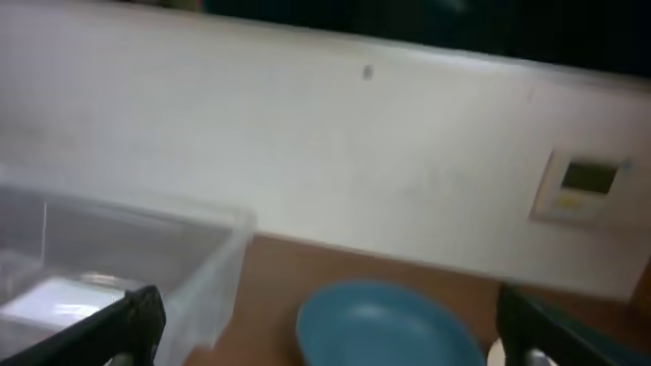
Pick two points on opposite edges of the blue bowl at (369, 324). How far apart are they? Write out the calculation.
Physical span: about 19.4 cm
Opposite edges: (297, 323), (462, 323)
Apparent span = 462 - 297 = 165 px
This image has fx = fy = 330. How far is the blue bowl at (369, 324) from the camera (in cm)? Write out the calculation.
Depth = focal length * physical span / apparent span = 330 * 19.4 / 165 = 38.8 cm
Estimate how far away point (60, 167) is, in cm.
68.1
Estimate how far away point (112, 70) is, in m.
0.611
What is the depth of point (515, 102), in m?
0.542
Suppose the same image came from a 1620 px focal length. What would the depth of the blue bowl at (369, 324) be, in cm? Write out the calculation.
Depth = focal length * physical span / apparent span = 1620 * 19.4 / 165 = 190.5 cm
